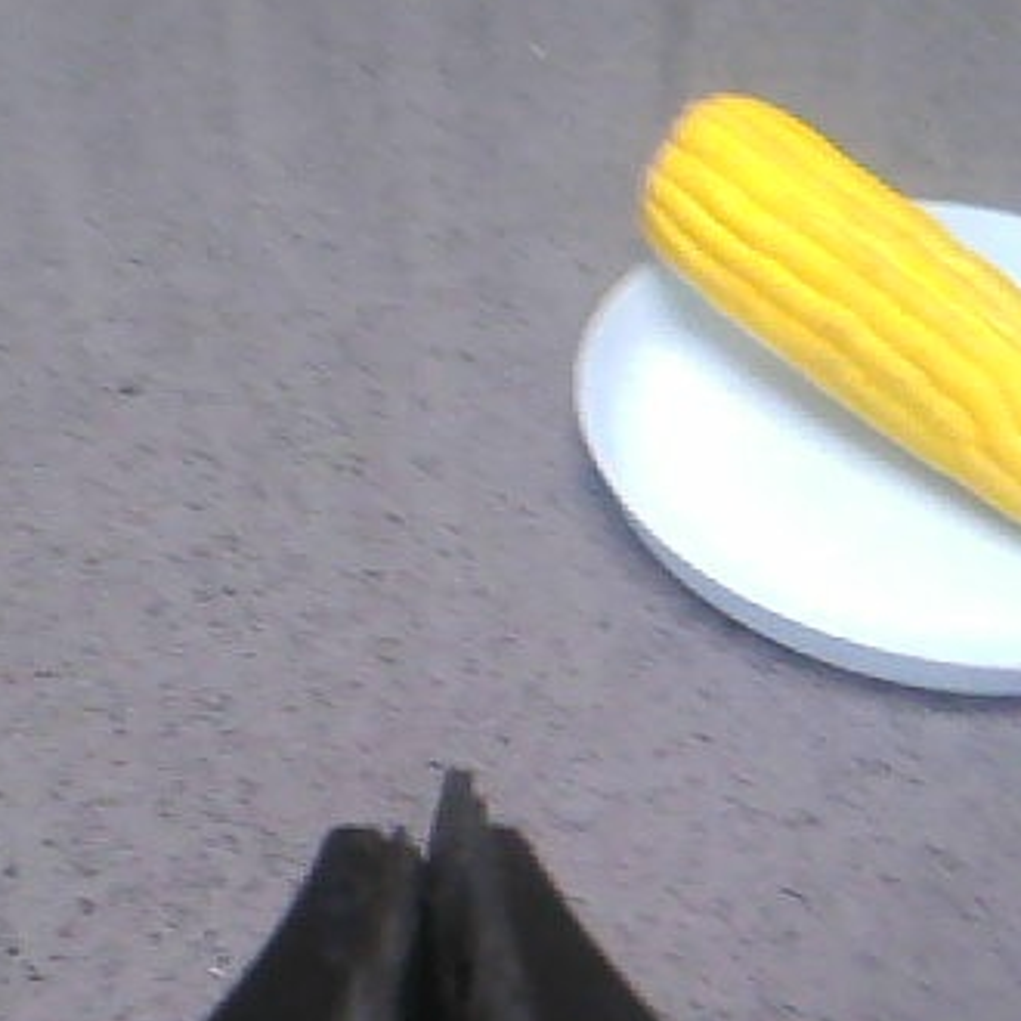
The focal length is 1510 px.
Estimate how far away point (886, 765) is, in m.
0.34
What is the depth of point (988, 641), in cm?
35.4
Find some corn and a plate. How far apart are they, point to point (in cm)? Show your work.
Corn: pixel (796, 242), depth ≈ 38.9 cm
Plate: pixel (778, 505), depth ≈ 39.0 cm
Difference across the image ≈ 6.7 cm
Depth difference = 39.0 - 38.9 = 0.1 cm
Straight-line distance = √(difference across the image² + depth difference²) = √(6.7² + 0.1²) = 6.7 cm
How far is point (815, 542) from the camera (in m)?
0.38
